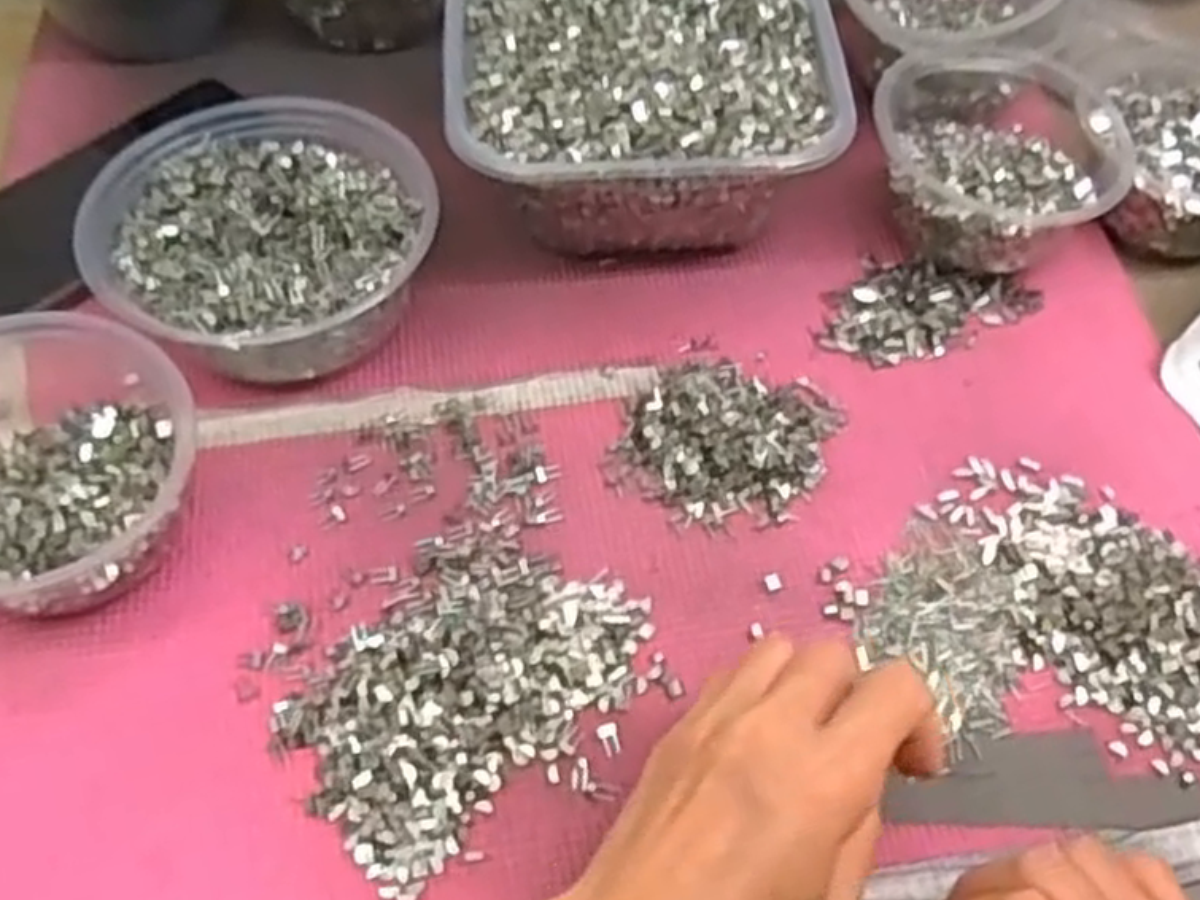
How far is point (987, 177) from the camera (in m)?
0.51
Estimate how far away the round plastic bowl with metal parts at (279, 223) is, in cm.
47.9
